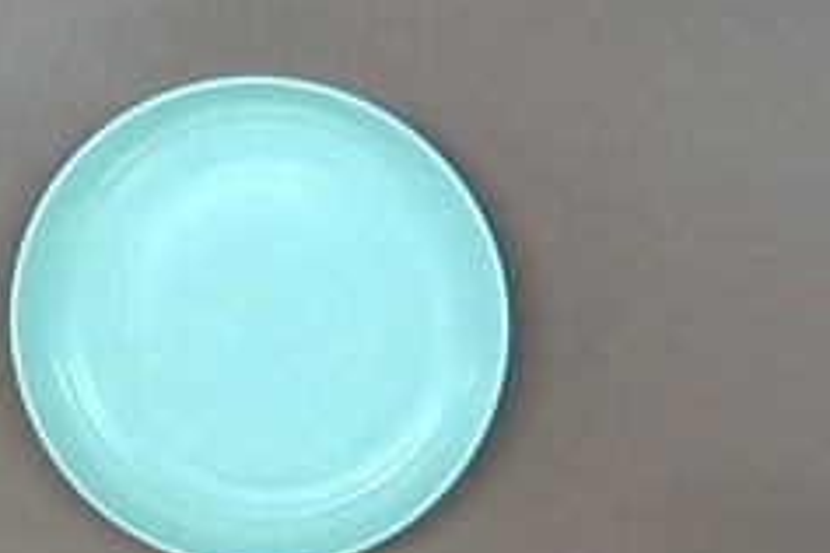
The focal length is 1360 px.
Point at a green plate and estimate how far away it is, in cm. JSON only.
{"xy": [257, 278], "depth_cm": 55.8}
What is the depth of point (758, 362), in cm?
56.3
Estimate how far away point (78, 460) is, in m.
0.556
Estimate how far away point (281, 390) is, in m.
0.563
